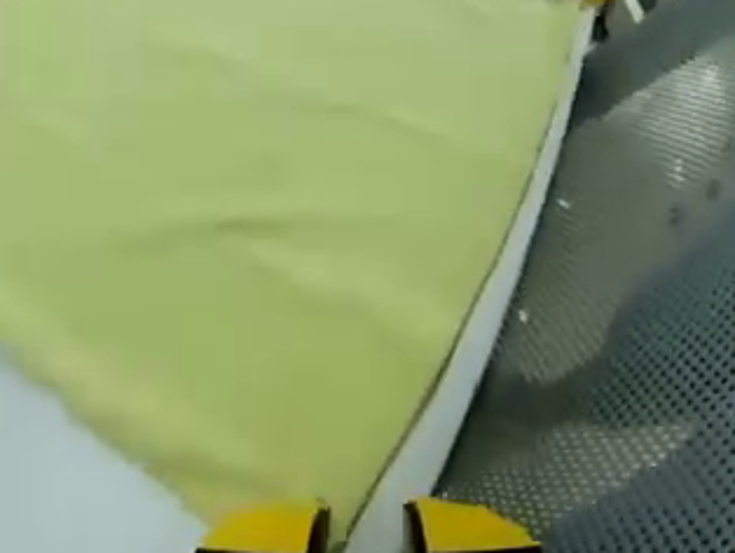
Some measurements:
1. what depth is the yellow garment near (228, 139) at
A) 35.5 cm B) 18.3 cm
B
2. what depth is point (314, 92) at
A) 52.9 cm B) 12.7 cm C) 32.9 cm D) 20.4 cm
D
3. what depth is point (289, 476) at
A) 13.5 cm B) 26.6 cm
A
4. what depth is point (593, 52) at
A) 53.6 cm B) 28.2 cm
B
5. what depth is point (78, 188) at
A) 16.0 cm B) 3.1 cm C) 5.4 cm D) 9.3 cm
A
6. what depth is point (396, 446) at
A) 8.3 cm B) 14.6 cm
B
